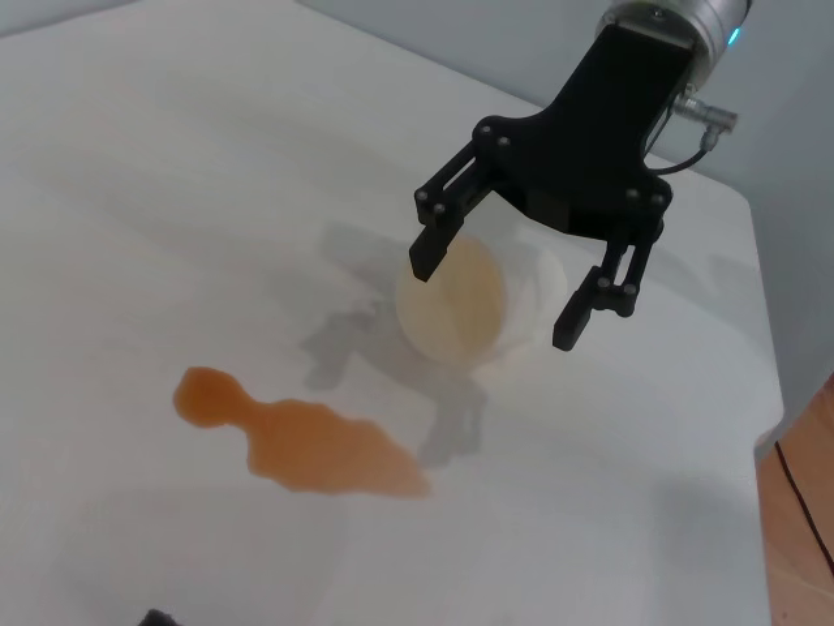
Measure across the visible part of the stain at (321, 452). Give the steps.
True size ≈ 11.8 cm
Opposite edges: (175, 405), (429, 487)
Size in pixels = √((429 - 175)² + (487 - 405)²) = 267 px
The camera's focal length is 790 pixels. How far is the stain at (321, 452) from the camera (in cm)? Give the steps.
Depth = focal length × true size / size in pixels = 790 × 11.8 / 267 = 34.9 cm
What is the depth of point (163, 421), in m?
0.340
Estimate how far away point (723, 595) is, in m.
0.364
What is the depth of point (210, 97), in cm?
60.8
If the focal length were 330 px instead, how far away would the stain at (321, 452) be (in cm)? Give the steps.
Depth = focal length × true size / size in pixels = 330 × 11.8 / 267 = 14.6 cm
